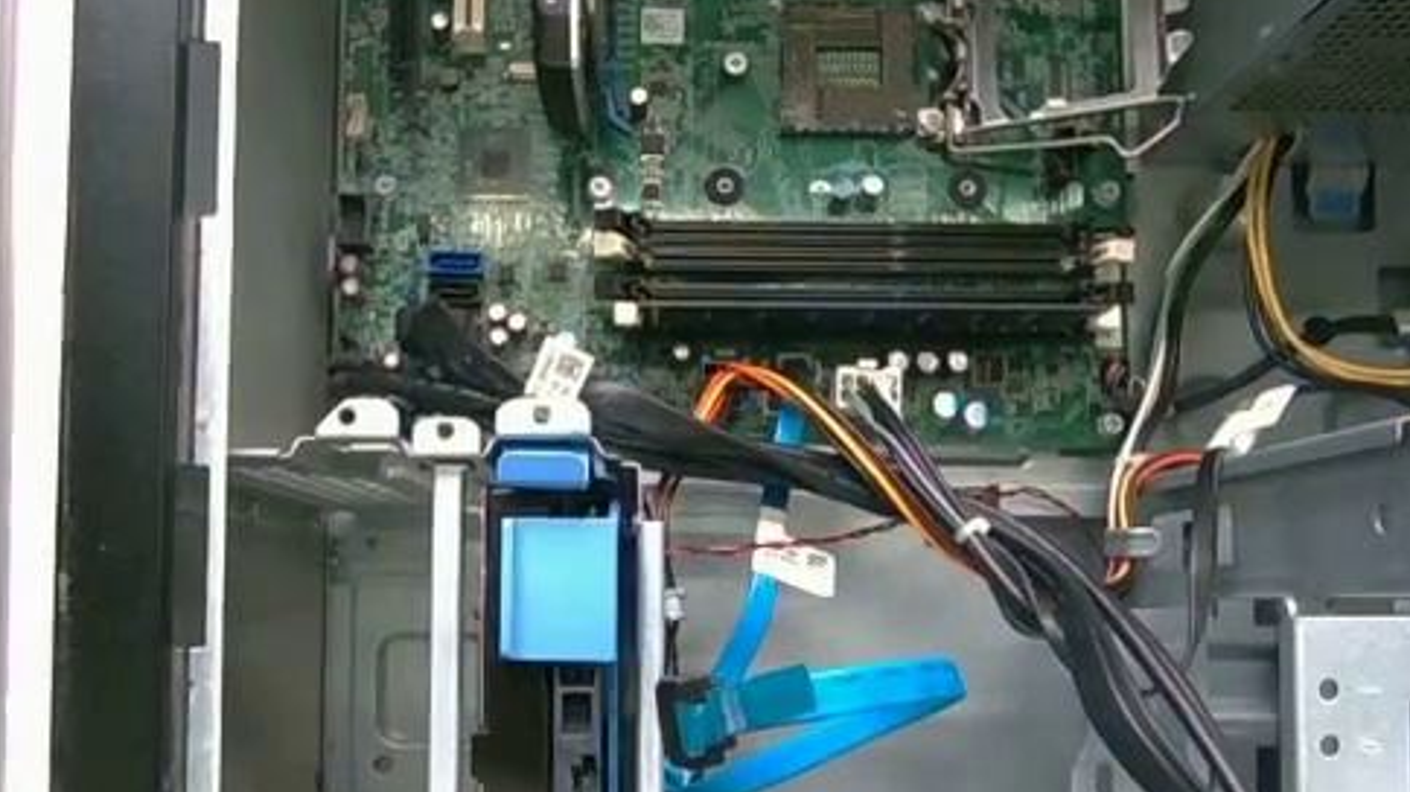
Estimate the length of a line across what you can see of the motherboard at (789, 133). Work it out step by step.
Real size: about 23.3 cm
Edges: (343, 119), (1117, 144)
Apparent size = sqrt((1117 - 343)^2 + (144 - 119)^2) = 774 px
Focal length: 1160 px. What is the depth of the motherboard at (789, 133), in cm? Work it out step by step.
Distance from the camera = focal length * real size / apparent size = 1160 * 23.3 / 774 = 34.9 cm
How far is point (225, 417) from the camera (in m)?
0.205
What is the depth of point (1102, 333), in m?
0.350
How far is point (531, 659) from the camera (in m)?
0.212
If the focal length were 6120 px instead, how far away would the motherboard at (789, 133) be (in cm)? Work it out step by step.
Distance from the camera = focal length * real size / apparent size = 6120 * 23.3 / 774 = 184.2 cm
